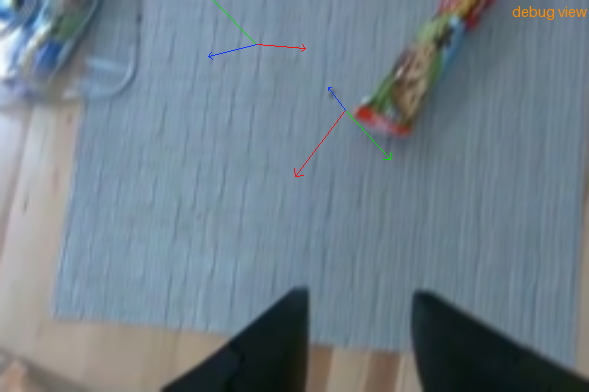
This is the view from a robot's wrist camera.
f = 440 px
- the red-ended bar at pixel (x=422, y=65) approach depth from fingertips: 20.4 centimeters
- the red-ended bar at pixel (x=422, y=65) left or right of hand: right
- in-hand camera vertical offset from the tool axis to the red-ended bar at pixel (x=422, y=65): up: 6.4 centimeters
